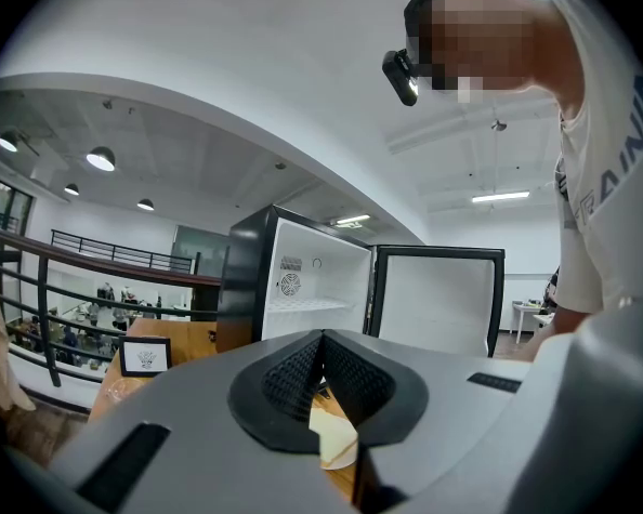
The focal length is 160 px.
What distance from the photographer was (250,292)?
1.010ft

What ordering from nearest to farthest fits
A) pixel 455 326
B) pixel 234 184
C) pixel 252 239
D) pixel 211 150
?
pixel 252 239
pixel 455 326
pixel 211 150
pixel 234 184

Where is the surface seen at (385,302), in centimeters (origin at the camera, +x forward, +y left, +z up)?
(51.3, -21.3, -15.2)

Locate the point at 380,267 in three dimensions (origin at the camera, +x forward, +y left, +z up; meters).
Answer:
(0.534, -0.199, -0.038)

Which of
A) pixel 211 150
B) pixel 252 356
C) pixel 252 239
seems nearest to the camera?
pixel 252 356

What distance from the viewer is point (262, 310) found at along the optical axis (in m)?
0.295

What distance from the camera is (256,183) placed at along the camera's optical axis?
348.2cm

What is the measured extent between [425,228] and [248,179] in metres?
4.637

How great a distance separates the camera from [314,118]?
1417 millimetres

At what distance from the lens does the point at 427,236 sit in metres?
3.985

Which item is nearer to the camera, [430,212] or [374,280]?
[374,280]

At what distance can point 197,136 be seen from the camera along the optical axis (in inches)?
77.77

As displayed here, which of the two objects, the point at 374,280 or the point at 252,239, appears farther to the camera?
the point at 374,280

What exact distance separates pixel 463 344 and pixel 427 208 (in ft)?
15.887

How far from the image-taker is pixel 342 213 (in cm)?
487.0

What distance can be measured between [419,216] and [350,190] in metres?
2.611

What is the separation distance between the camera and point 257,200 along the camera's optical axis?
4.346 meters

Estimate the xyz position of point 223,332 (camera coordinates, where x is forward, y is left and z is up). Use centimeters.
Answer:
(43.2, 29.7, -23.3)

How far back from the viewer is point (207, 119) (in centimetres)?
87.5

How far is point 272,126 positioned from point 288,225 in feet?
4.319

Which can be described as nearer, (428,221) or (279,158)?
(279,158)

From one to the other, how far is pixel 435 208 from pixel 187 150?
614.6cm
